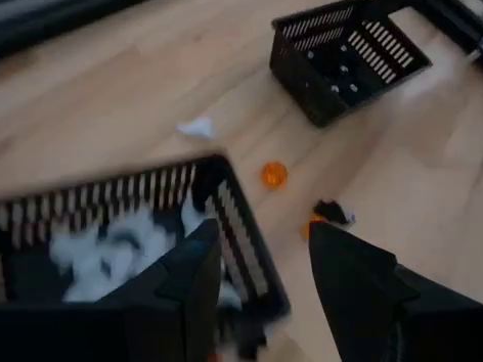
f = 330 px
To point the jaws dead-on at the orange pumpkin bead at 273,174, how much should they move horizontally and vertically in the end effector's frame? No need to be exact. It's 2 cm right and 4 cm down.
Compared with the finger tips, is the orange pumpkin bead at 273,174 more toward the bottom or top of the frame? The orange pumpkin bead at 273,174 is closer to the top edge than the finger tips.
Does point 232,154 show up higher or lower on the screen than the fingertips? In the picture, point 232,154 appears higher than the fingertips.
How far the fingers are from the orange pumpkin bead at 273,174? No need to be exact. The gap is 18 cm.
